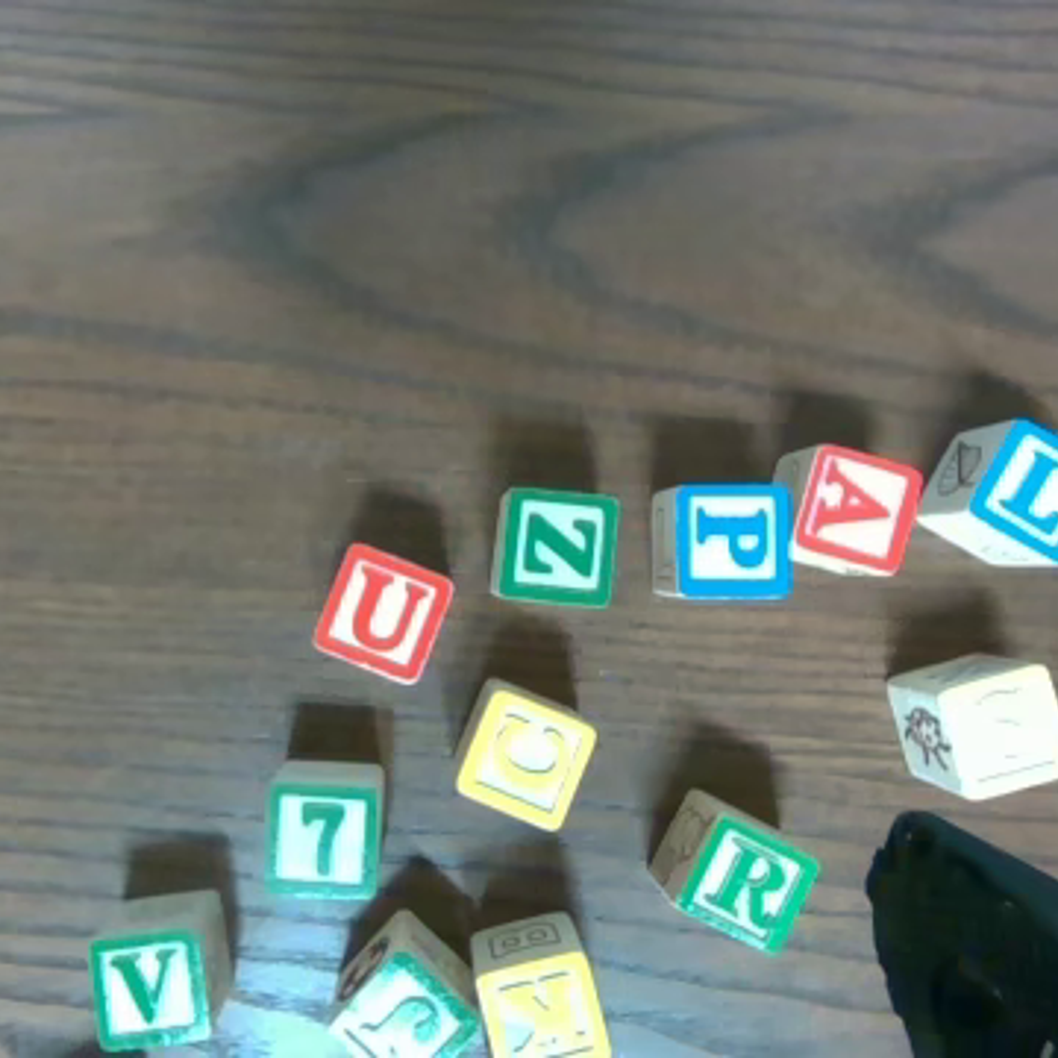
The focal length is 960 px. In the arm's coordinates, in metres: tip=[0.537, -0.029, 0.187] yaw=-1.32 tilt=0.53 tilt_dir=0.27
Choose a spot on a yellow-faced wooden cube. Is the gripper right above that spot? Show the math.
Yellow-faced wooden cube: at (527, 745)
Going straight down, the gripper lands at: (401, 690)
Offset right in the image ≈ 0.034 m
Offset up in the image ≈ -0.011 m
Image right, in the arm's axes = (cos(yaw), sin(yaw)) = (cos(-1.32), sin(-1.32)) = (0.248, -0.969)
Image up, in the arm's axes = (-sin(yaw), cos(yaw)) = (0.969, 0.248)
Move = offset right × image right + offset up × image up = 0.034 × (0.248, -0.969) + (-0.011) × (0.969, 0.248) = (-0.002, -0.036) m
Target = tip + move = (0.537, -0.029) + (-0.002, -0.036) = (0.535, -0.065) m
Length of the move = √((-0.002)² + (-0.036)²) = 0.036 m
Lined up (within 0.02 m)? 0.036 ≥ 0.02, so no
